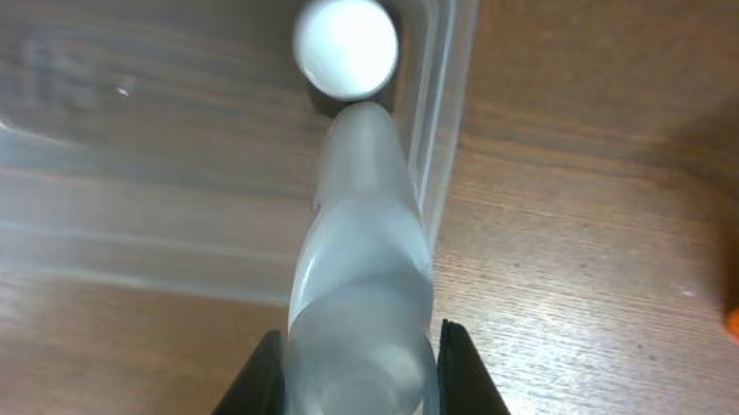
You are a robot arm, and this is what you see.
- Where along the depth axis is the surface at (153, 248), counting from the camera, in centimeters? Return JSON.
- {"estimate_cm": 27.6}
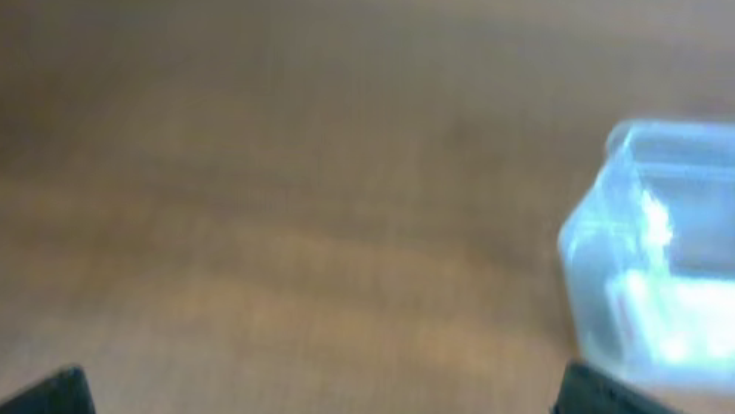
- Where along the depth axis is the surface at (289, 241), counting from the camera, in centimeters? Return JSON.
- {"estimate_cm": 33.3}
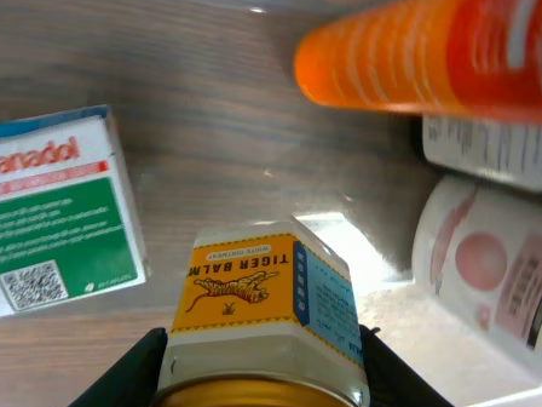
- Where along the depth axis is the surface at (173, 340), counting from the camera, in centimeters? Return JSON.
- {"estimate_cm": 7.4}
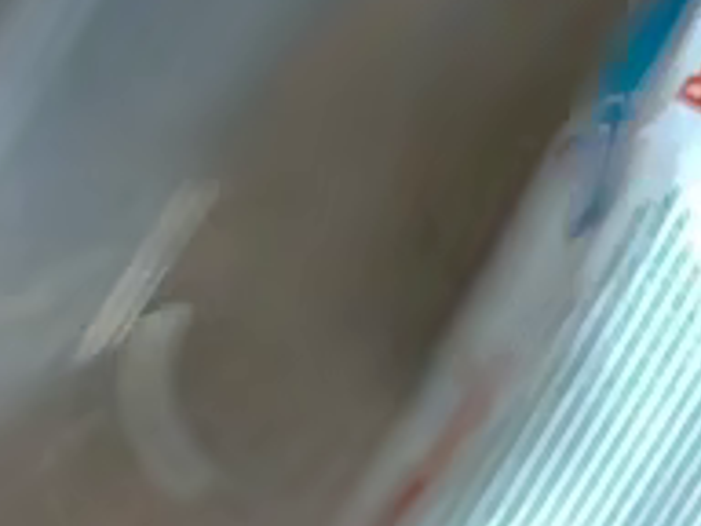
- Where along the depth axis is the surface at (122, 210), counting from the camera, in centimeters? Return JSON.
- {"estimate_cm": 19.5}
